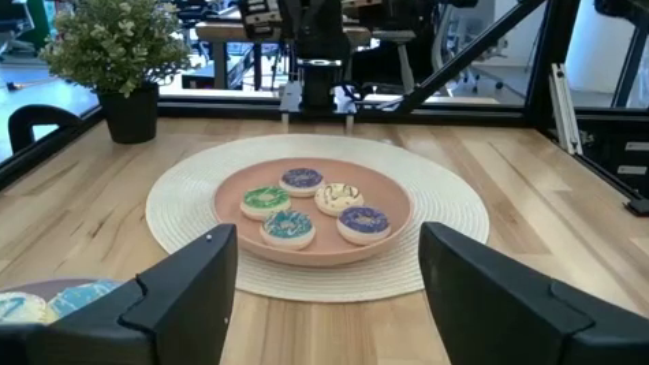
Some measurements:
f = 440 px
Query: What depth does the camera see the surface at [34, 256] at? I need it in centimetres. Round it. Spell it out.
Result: thirty-seven centimetres
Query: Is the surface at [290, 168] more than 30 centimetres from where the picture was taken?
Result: yes
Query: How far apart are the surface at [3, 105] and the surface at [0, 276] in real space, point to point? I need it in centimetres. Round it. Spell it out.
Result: three hundred sixty-eight centimetres
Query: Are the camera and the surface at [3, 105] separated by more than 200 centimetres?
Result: yes
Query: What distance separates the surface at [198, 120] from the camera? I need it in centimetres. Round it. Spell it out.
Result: seventy-one centimetres
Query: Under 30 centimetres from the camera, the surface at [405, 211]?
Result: no
